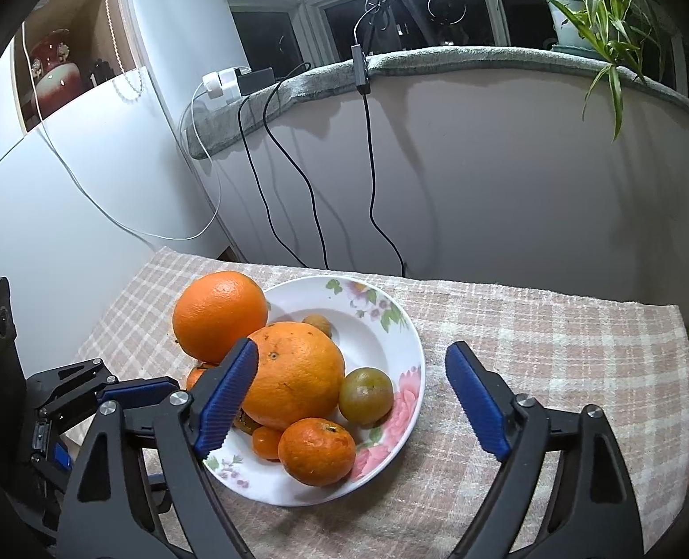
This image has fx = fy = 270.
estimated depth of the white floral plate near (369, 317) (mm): 199
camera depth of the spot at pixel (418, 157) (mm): 330
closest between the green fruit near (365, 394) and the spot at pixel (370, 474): spot at pixel (370, 474)
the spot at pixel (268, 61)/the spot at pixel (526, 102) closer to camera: spot at pixel (526, 102)
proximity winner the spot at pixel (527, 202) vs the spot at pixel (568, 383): spot at pixel (568, 383)
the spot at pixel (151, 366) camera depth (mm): 254
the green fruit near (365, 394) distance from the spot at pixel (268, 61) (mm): 1095
